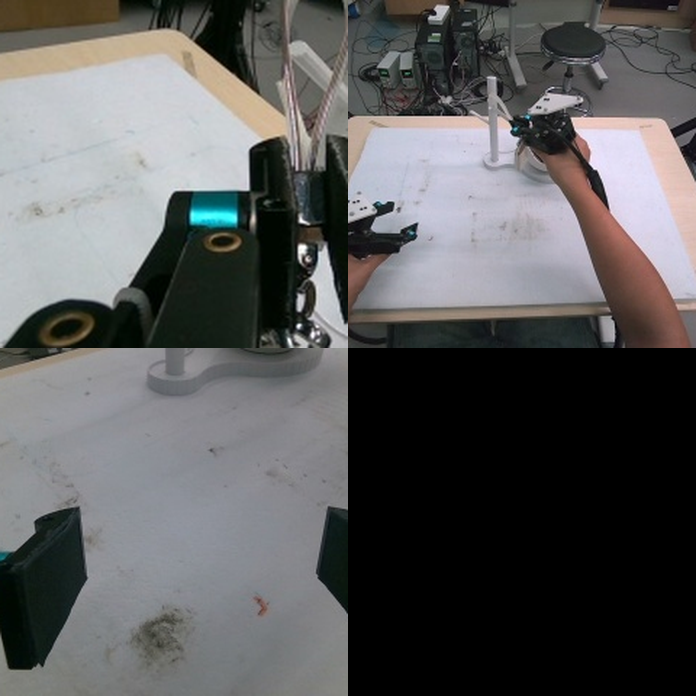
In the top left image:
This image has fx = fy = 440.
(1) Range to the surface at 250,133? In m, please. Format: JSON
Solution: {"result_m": 0.470}
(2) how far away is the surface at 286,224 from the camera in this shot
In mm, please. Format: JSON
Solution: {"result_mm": 86}
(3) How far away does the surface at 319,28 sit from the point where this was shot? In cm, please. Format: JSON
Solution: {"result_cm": 230.7}
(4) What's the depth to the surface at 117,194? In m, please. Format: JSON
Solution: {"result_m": 0.390}
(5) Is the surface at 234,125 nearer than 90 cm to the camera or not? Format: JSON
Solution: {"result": true}
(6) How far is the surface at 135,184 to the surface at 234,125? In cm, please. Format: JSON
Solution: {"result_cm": 13.9}
